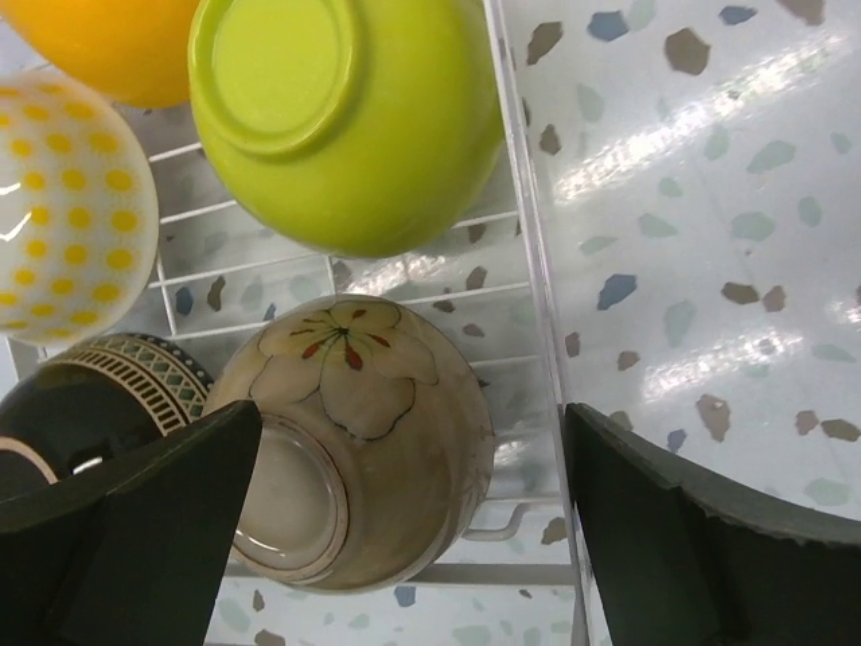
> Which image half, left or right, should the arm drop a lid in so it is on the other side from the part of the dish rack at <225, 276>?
right
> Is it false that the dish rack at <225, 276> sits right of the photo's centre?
yes
